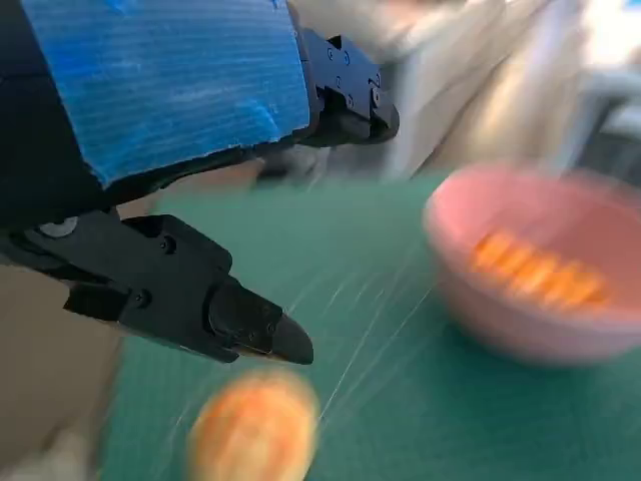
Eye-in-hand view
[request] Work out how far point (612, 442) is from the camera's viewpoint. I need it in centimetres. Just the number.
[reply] 27
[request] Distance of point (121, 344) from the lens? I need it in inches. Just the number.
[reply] 12
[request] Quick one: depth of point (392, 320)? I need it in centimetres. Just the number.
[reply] 35
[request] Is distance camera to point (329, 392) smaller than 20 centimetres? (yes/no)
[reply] No.
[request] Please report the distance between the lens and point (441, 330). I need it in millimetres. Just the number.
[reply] 347
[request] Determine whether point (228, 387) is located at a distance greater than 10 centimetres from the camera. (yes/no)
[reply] Yes.
